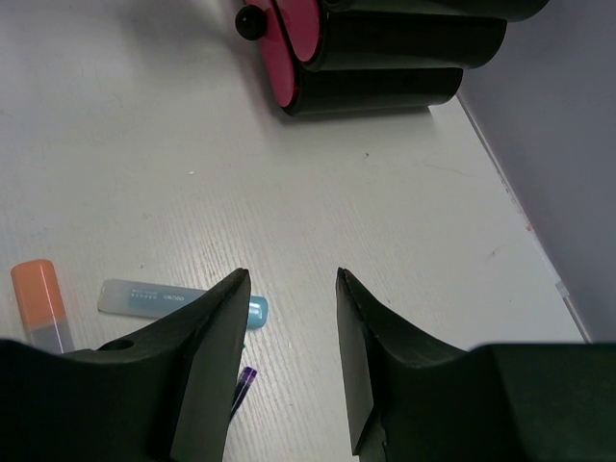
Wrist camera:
How far off are the gripper fingertips from the black knob near (251, 19)? (Unit: cm) Use a full sentence. -> The gap between the jaw tips and the black knob near (251, 19) is about 29.9 centimetres.
What is the forward (approach-axis) distance from the jaw tips to the highlighter near (35, 281)? (Unit: cm) Use a full sentence. -> In the gripper's forward direction, the gap from the tips to the highlighter near (35, 281) measures 4.8 centimetres.
How far laterally do the gripper fingers have to travel to be aligned with the highlighter near (35, 281)? (Unit: cm) Use a full sentence. -> The left/right gap between the gripper fingers and the highlighter near (35, 281) measures 17.2 centimetres to the left.
